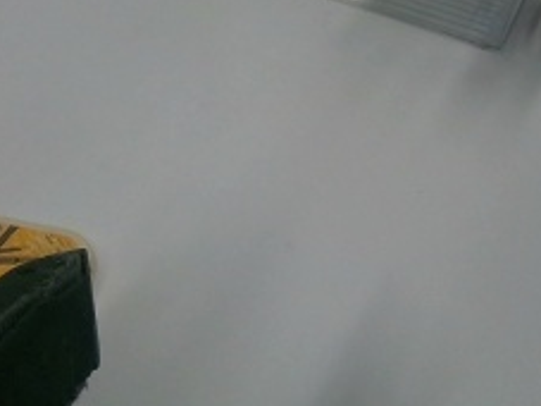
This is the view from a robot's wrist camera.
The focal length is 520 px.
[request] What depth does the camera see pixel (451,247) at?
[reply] about 239 millimetres
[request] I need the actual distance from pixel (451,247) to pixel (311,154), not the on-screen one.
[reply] about 87 millimetres
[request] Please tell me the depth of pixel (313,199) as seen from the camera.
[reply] about 255 millimetres
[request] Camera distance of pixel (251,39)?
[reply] about 340 millimetres
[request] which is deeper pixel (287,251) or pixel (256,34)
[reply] pixel (256,34)
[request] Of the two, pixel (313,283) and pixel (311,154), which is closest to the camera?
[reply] pixel (313,283)
